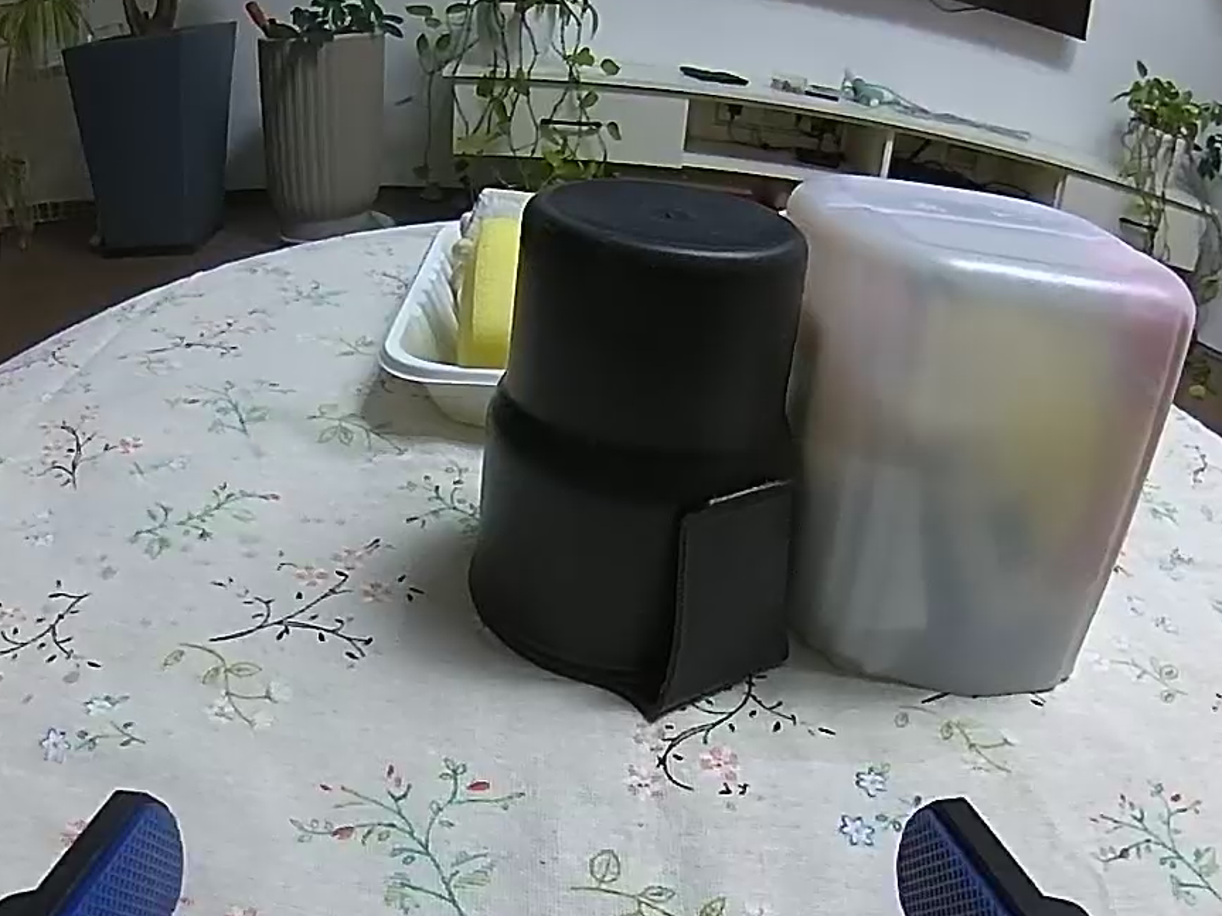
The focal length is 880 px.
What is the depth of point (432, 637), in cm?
23.9
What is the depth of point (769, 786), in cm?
20.3
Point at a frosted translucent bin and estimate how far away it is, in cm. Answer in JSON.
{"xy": [986, 370], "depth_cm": 17.6}
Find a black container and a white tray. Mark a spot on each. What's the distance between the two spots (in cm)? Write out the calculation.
Black container: at (632, 550), depth: about 20.4 cm
White tray: at (412, 364), depth: about 29.8 cm
Offset in the image plane: about 9.2 cm
Depth offset = 29.8 - 20.4 = 9.4 cm
Distance = sqrt(offset in the image plane^2 + depth offset^2) = sqrt(9.2^2 + 9.4^2) = 13.2 cm
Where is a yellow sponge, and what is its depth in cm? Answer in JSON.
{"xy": [483, 313], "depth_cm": 31.8}
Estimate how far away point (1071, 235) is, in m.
0.197
